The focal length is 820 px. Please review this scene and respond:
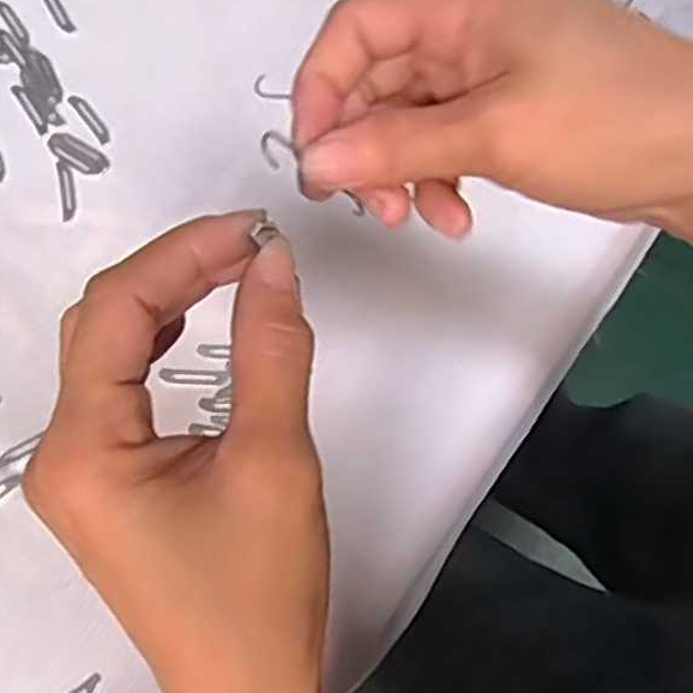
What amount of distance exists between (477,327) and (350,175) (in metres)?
0.180

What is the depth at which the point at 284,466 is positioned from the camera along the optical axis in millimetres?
185

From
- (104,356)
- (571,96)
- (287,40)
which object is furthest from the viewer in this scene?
(287,40)

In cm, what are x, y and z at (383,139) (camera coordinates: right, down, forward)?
(1.0, -5.6, 22.4)

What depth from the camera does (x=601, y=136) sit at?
0.208 m

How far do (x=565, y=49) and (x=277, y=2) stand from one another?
0.263 metres

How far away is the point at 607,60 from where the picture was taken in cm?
20.3

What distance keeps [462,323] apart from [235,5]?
20.4cm

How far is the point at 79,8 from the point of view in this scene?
420mm

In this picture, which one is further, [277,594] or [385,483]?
[385,483]

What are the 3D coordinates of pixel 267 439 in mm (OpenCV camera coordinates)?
(-18, 21, 185)

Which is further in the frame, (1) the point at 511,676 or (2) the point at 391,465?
(1) the point at 511,676

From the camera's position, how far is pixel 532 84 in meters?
0.206

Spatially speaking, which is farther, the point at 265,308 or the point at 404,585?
the point at 404,585

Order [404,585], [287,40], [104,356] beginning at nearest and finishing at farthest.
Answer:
[104,356], [404,585], [287,40]

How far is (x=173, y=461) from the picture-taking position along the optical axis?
0.182 meters

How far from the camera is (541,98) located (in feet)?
0.677

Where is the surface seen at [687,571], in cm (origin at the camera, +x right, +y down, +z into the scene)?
(19.9, 13.2, 49.6)

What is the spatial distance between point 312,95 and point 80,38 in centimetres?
24.5

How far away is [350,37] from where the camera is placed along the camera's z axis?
0.225 m

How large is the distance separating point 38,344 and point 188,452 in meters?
0.227

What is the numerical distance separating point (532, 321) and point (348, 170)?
0.194 m

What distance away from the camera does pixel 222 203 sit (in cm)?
40.1
